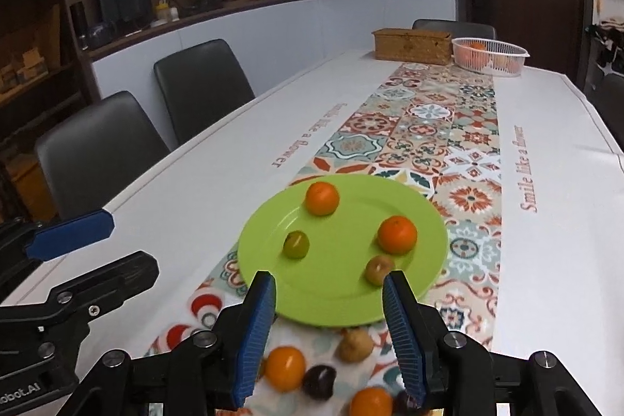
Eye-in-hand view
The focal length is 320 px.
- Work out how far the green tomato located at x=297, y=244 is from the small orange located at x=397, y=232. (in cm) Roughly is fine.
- 10 centimeters
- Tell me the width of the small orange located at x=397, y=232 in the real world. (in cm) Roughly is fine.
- 4 centimeters
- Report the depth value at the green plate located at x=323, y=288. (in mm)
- 292 millimeters
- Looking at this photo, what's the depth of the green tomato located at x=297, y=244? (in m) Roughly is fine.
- 0.32 meters
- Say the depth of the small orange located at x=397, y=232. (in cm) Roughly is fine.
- 30 centimeters
